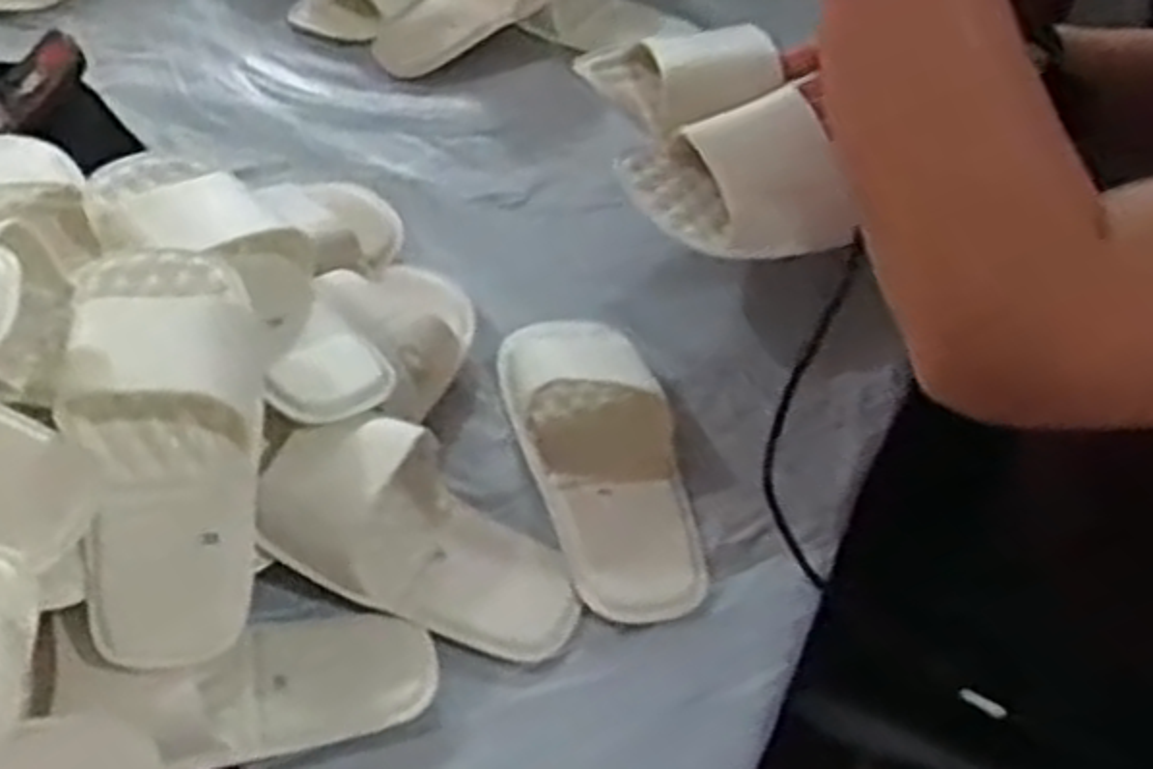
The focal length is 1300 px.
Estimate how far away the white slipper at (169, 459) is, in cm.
69.2
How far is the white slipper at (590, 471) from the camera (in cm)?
80.7
